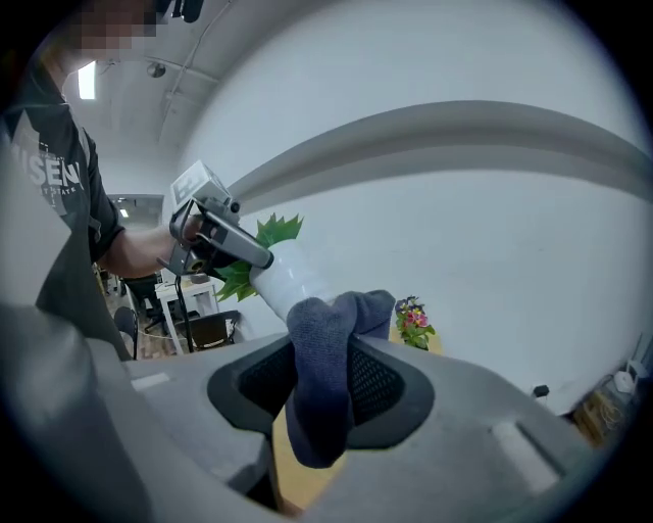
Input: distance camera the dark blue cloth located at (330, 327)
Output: 8.7 centimetres
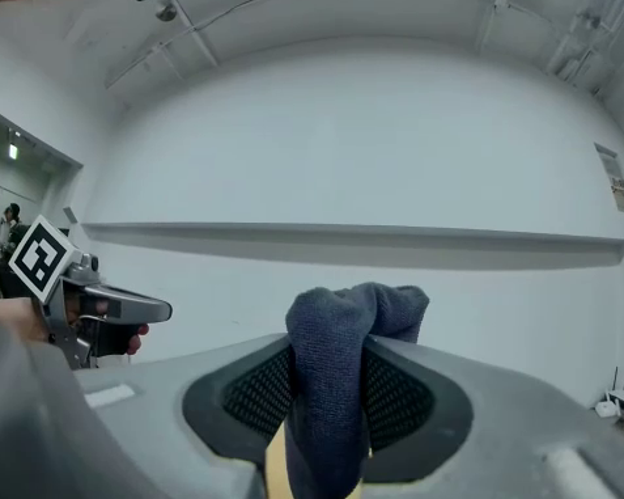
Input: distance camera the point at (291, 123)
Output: 99.9 centimetres
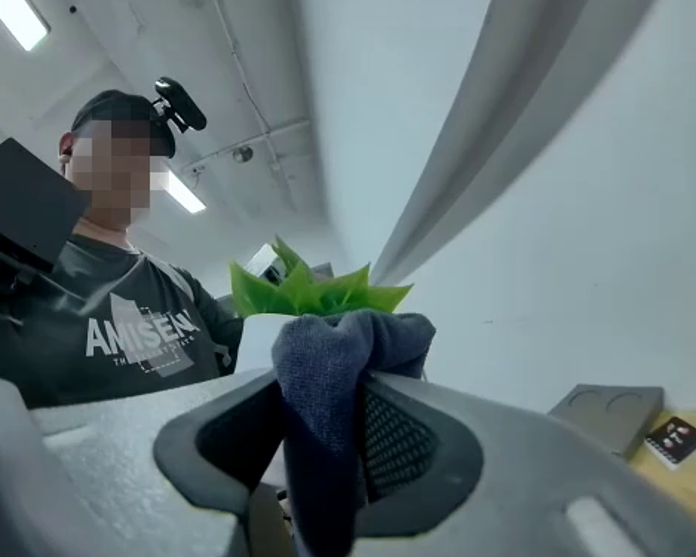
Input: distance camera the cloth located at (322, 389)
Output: 8.8 centimetres
